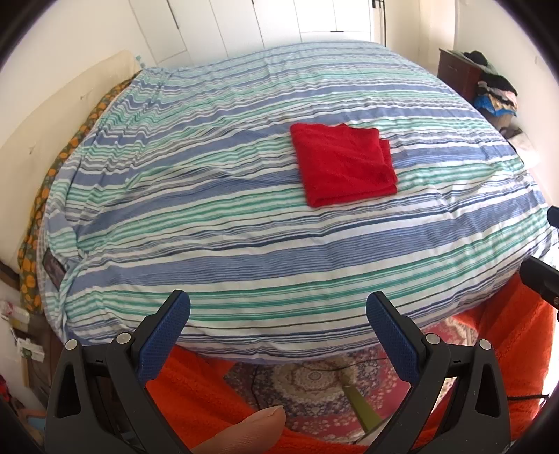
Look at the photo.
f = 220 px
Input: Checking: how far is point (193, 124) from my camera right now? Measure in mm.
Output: 662 millimeters.
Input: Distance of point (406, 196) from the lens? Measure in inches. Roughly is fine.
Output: 14 inches.
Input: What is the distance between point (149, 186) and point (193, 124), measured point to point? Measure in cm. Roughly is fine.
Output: 29 centimeters.
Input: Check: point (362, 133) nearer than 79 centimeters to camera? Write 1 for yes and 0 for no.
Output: 1
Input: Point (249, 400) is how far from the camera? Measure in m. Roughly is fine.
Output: 0.59 meters.
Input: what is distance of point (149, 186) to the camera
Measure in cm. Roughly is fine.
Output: 53 centimeters.
